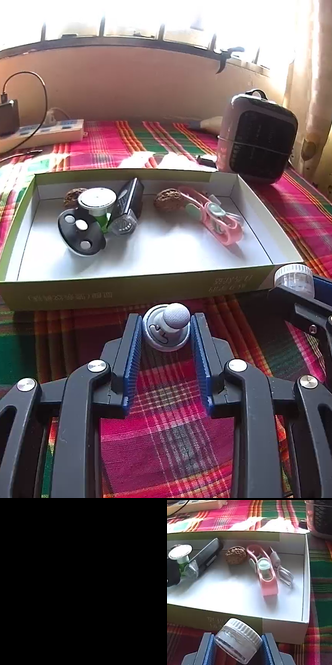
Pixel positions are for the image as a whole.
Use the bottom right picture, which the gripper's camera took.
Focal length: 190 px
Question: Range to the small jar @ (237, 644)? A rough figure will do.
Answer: approximately 0.11 meters

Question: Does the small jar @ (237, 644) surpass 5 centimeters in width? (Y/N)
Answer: N

